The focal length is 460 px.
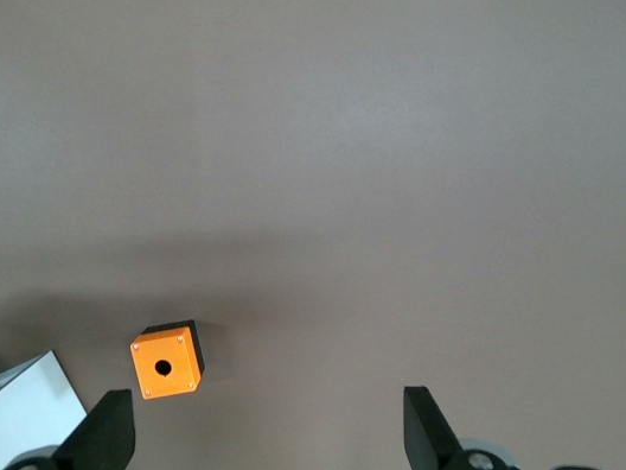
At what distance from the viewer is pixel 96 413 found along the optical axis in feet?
0.434

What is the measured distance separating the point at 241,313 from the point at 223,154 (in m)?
0.222

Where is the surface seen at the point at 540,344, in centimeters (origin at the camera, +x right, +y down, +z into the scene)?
(32.6, 15.7, 66.7)

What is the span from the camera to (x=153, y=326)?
2.112 ft

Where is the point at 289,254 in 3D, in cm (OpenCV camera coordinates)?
(-3.2, 2.7, 63.6)

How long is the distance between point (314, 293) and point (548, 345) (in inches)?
13.59

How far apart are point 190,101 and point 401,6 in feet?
0.986

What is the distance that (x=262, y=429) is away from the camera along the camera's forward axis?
67.6 centimetres

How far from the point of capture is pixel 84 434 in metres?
0.118

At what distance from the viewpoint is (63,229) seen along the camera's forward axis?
24.47 inches

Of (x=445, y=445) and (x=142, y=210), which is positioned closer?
(x=445, y=445)

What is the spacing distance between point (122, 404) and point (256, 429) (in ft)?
1.909

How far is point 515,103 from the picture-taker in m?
0.612

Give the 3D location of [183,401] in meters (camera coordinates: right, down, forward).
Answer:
(-0.190, 0.243, 0.666)

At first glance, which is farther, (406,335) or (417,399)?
(406,335)

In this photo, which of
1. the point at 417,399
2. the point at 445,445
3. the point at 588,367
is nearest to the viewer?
the point at 445,445

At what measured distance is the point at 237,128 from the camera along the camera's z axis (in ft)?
1.992

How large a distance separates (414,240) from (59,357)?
53.2 cm

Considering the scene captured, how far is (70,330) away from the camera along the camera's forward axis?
643 millimetres

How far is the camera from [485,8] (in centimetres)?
59.1

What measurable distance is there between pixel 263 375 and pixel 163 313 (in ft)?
0.554

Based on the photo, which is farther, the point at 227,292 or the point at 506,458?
the point at 506,458

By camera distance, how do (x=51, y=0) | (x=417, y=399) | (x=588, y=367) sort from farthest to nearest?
(x=588, y=367) → (x=51, y=0) → (x=417, y=399)
